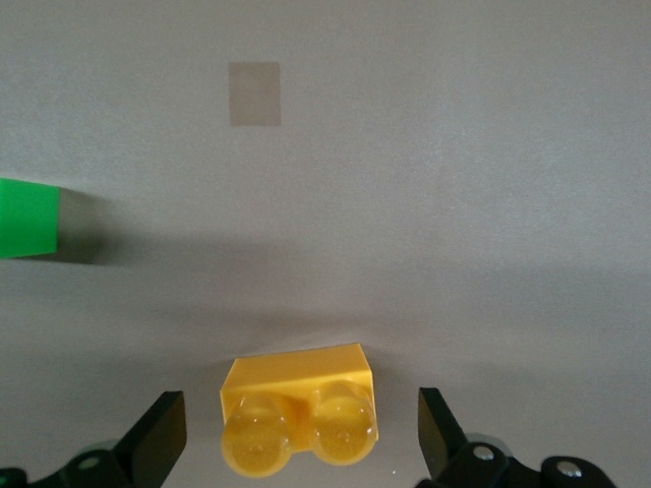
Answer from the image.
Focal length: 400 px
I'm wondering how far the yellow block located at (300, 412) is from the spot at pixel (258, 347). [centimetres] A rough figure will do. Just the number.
5
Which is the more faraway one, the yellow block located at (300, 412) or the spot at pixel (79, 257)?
spot at pixel (79, 257)
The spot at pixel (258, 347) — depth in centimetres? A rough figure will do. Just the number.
19
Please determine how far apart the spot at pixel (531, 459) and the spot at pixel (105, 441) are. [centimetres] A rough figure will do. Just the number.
22
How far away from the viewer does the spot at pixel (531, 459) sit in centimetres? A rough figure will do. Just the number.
21
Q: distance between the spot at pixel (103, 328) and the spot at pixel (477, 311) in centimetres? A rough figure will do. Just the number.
18
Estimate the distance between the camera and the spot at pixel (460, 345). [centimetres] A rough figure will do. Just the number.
20
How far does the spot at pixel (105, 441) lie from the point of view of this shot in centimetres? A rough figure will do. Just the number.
19
